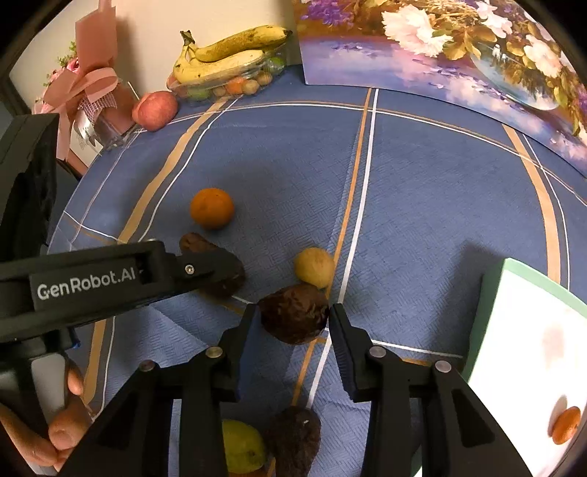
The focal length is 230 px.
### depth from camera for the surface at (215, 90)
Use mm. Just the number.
277

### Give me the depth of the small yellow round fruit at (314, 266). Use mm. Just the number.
131

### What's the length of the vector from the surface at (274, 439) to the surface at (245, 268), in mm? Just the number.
115

